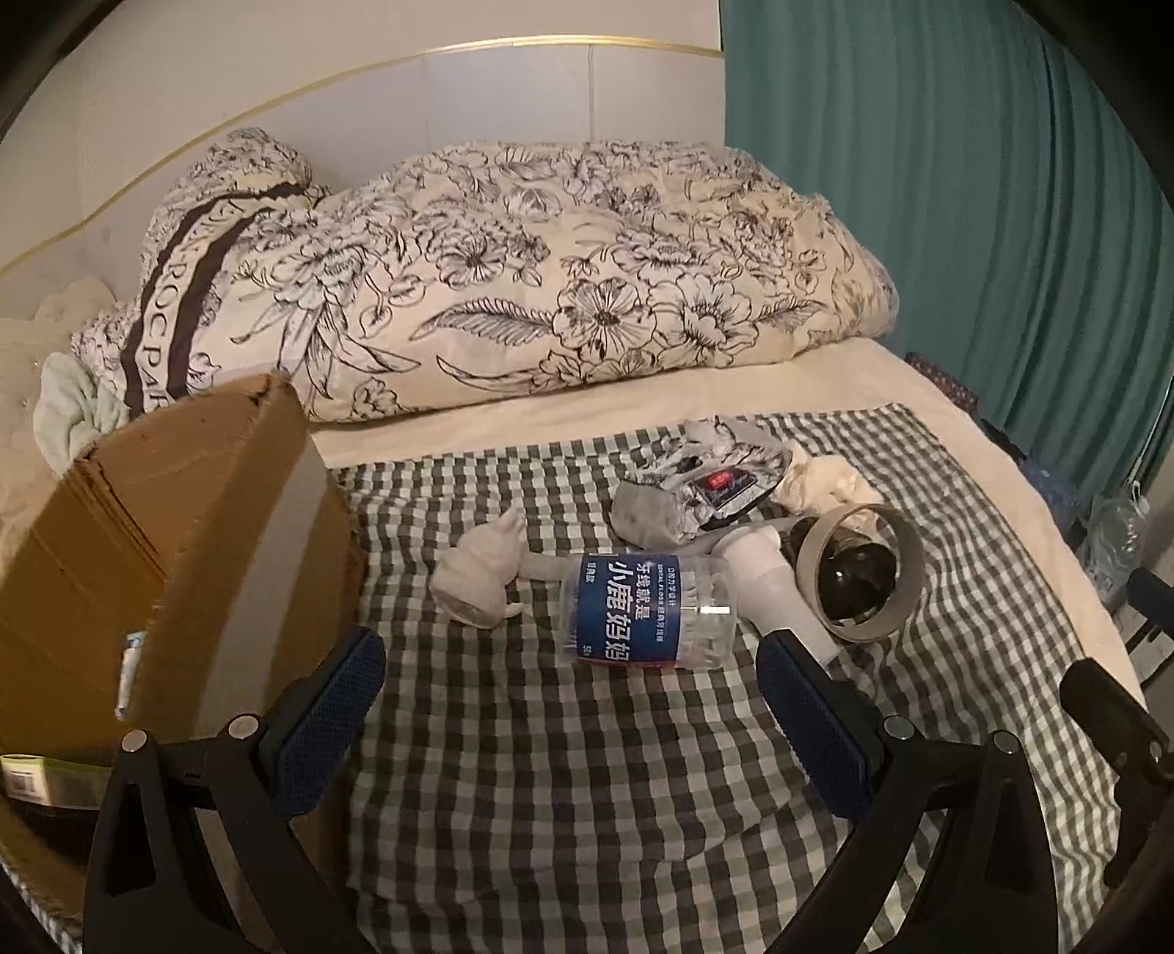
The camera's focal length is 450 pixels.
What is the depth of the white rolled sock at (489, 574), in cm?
27.4
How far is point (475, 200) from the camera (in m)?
0.47
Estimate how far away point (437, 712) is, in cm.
22.6
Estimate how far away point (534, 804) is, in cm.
18.3
